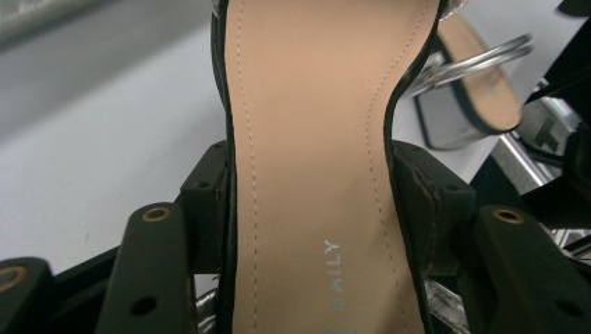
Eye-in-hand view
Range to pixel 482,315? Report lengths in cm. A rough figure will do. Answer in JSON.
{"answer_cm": 6}
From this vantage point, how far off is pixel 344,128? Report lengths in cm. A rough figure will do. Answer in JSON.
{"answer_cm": 8}
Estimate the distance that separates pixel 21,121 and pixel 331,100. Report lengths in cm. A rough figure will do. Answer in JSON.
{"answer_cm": 17}
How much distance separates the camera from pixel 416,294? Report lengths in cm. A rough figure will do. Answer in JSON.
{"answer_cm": 7}
